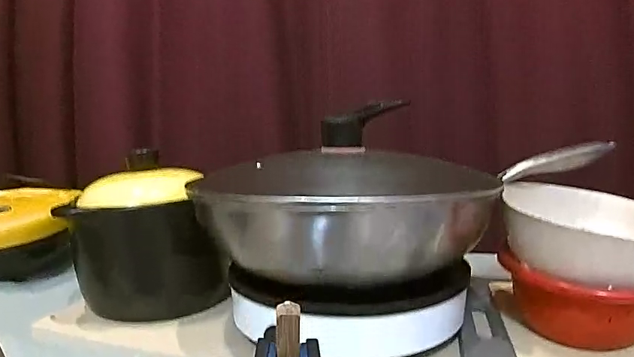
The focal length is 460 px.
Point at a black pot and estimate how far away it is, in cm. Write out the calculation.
Location: (147, 261)
Edges: (118, 175), (171, 318)
Size in the image = sqrt((171 - 118)^2 + (318 - 175)^2) = 153 px
Physical size: about 18.6 cm
Depth = focal length * physical size / size in the image = 460 * 18.6 / 153 = 55.9 cm
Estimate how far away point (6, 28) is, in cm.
92.7
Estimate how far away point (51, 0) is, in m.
0.912
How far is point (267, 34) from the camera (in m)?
0.827
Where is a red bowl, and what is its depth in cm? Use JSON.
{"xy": [573, 316], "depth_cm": 36.7}
